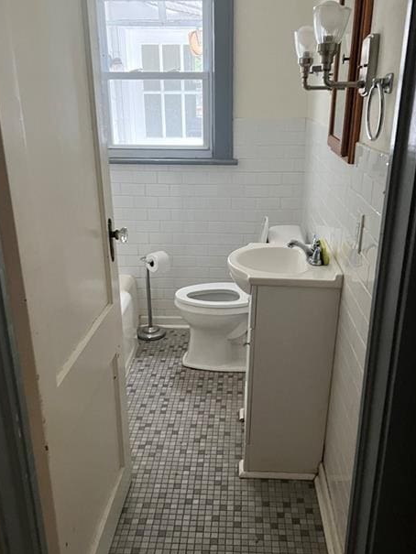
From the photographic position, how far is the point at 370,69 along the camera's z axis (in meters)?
1.38

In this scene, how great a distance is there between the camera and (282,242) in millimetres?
2650

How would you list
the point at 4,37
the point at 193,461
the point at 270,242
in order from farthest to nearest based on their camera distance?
the point at 270,242 > the point at 193,461 > the point at 4,37

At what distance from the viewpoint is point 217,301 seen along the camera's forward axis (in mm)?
2998

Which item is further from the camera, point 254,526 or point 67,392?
point 254,526

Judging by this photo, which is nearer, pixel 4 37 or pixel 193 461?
pixel 4 37

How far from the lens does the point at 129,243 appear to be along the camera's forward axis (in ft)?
10.9

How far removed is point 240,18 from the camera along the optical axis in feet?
9.45

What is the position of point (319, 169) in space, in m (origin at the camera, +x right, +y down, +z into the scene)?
(0.55, -0.53, 2.45)

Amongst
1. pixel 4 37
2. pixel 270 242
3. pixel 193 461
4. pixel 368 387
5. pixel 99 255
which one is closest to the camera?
pixel 4 37

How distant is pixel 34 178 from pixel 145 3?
2409 millimetres

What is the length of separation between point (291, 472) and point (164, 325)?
5.41 ft

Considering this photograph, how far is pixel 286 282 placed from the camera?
1795 millimetres

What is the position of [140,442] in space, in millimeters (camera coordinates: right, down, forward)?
(-314, 777, 2296)

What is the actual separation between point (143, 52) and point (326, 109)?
1376 millimetres

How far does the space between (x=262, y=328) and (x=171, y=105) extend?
1.88 meters

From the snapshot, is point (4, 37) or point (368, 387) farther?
point (368, 387)

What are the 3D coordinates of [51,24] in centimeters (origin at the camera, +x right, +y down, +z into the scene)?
(-36, -58, 117)

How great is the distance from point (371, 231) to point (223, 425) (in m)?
1.41

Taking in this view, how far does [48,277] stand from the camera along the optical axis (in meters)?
1.13

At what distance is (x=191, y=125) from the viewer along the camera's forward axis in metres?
3.21

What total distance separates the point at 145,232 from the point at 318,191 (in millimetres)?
1281

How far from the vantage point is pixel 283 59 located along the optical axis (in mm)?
2929
